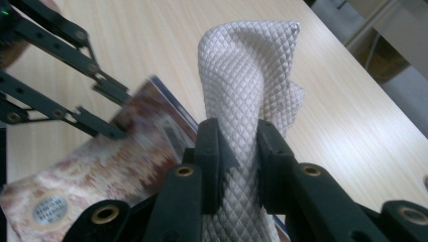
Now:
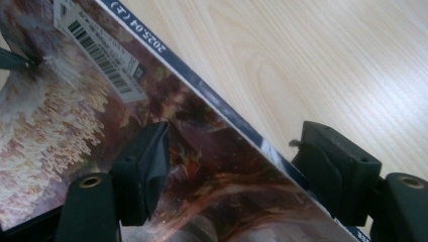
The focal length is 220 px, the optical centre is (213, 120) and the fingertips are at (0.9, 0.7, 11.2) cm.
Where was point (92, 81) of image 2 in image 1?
[161, 149]
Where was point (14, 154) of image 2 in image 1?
[88, 185]
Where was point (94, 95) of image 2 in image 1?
[157, 155]
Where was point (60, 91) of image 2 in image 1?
[131, 148]
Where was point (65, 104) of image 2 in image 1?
[132, 156]
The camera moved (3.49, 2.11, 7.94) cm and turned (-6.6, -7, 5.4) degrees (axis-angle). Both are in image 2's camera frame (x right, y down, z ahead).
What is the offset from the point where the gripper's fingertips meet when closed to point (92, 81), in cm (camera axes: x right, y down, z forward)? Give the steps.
Same point in image 1: (161, 149)
Lens distortion: small
Without the rotation = (161, 149) rotated by (6.6, 7, -5.4) degrees = (191, 127)
Parallax in x = 191 − 92 = 99 px
Pixels from centre = 191 − 213 = -22 px
Depth = (focal length × move right − pixels from centre × move ahead) / parallax = (220 × 3.49 − (-22) × 7.94) / 99 = (767.8 − (-174.68)) / 99 = 942.48 / 99 = 9.5 cm
Right of the camera = (x − centre x) × depth / focal length = (92 − 213) × 9.5 / 220 = -5.2 cm
Down from the camera = (y − centre y) × depth / focal length = (81 − 120) × 9.5 / 220 = -1.7 cm
From the fingertips = (right, down, depth) − fingertips = (-5.2, -1.7, 9.5) − (0.9, 0.7, 11.2) = (-6.1, -2.4, -1.7) cm
Would the fingertips close on that exact spot? no
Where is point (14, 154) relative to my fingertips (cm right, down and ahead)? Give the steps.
Same point in image 1: (88, 185)
Lens distortion: small
Without the rotation = (88, 185) rotated by (6.6, 7, -5.4) degrees = (129, 165)
Parallax in x = 129 − 14 = 115 px
Pixels from centre = 129 − 213 = -84 px
Depth = (focal length × move right − pixels from centre × move ahead) / parallax = (220 × 3.49 − (-84) × 7.94) / 115 = (767.8 − (-666.96)) / 115 = 1434.76 / 115 = 12.5 cm
Right of the camera = (x − centre x) × depth / focal length = (14 − 213) × 12.5 / 220 = -11.3 cm
Down from the camera = (y − centre y) × depth / focal length = (154 − 120) × 12.5 / 220 = 1.9 cm
From the fingertips = (right, down, depth) − fingertips = (-11.3, 1.9, 12.5) − (0.9, 0.7, 11.2) = (-12.2, 1.2, 1.3) cm
Would the fingertips close on that exact spot? no
